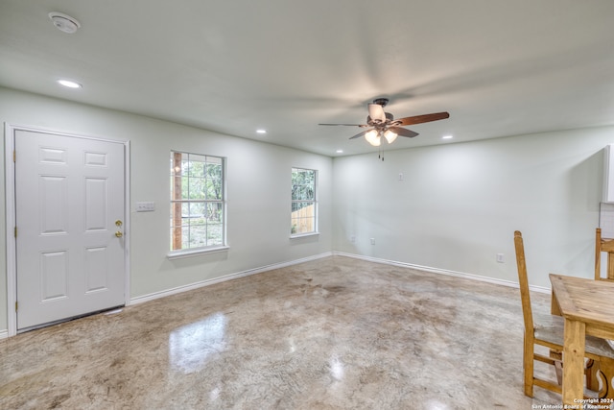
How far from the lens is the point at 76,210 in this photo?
9.66 feet

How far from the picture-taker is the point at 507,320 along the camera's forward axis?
3.00 meters

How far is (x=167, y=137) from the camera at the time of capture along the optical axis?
3.66 metres

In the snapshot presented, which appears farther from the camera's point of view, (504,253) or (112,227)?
(504,253)

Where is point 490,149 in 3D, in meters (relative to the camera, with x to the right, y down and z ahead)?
(3.07, -0.93, 4.39)

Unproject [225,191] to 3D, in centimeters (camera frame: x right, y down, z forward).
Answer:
(-135, -22, 436)

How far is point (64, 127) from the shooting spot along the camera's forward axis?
2.88 meters

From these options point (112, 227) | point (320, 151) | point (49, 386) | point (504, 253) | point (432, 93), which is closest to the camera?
point (49, 386)

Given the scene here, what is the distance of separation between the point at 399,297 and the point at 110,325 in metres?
3.53

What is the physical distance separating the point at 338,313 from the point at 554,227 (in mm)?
3505

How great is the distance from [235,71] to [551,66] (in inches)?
98.2

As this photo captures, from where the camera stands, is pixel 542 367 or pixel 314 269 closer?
pixel 542 367

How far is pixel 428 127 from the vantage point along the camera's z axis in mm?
3723

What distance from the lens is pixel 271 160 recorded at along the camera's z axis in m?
5.07

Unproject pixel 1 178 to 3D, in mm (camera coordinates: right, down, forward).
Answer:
(-2947, -259, 2533)

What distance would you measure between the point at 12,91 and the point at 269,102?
2503 mm

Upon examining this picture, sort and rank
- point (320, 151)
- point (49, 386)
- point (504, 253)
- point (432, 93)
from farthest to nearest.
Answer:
point (320, 151) > point (504, 253) > point (432, 93) > point (49, 386)

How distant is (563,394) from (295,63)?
2.74 meters

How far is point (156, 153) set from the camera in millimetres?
3562

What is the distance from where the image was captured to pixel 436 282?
4.33 m

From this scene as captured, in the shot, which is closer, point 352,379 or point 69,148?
point 352,379

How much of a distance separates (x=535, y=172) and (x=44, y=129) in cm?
637

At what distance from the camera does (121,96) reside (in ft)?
9.04
